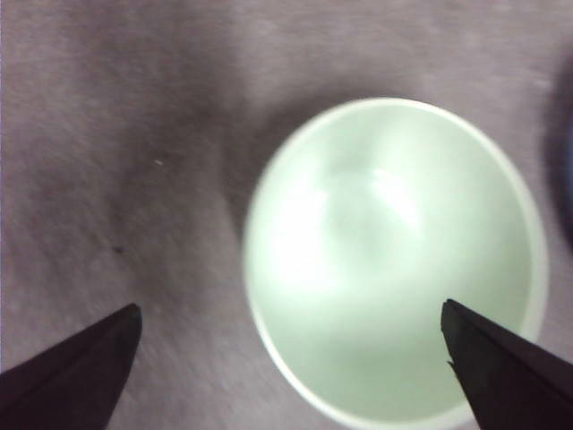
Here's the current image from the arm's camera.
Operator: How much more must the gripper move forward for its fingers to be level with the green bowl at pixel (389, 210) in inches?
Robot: Roughly 4.2 inches.
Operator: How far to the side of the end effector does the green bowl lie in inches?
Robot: Right by 2.0 inches.
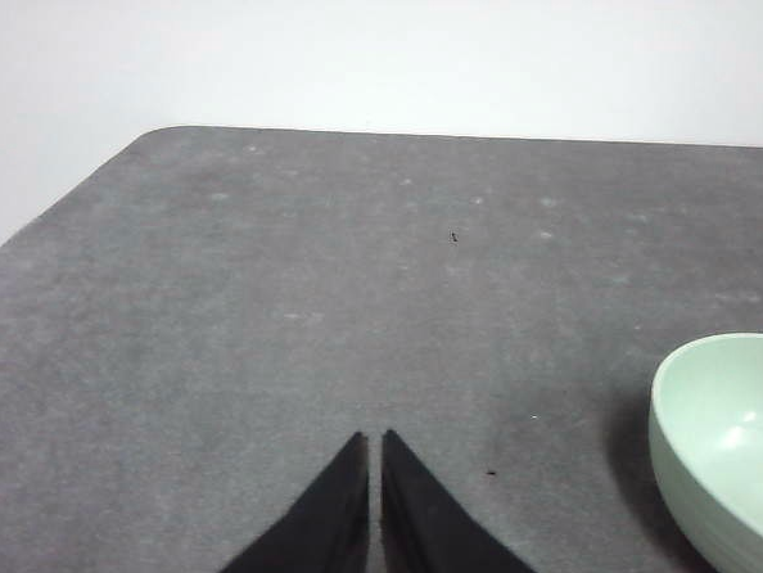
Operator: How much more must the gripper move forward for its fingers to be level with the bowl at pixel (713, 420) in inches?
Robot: Roughly 5.2 inches.
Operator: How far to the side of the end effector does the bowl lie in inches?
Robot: Right by 6.2 inches.
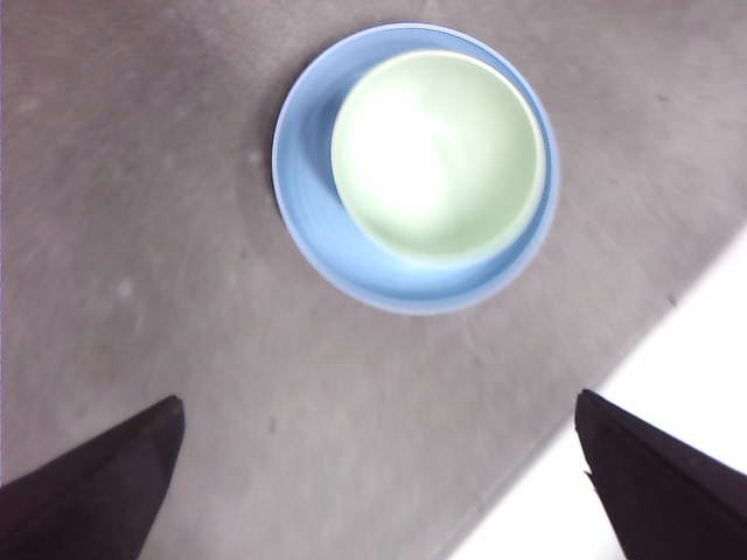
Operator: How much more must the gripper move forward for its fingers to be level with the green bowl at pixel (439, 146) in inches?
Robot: Roughly 11.8 inches.
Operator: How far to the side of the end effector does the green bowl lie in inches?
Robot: Right by 1.6 inches.
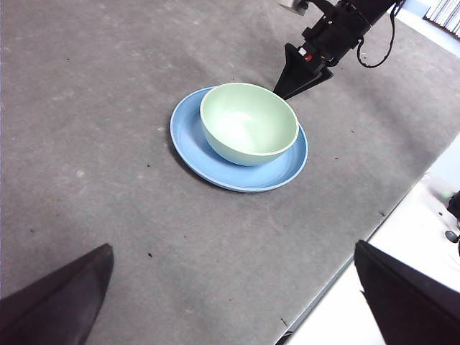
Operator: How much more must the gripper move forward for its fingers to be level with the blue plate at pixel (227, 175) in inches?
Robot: Roughly 11.9 inches.
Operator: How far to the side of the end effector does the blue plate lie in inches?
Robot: Left by 0.5 inches.
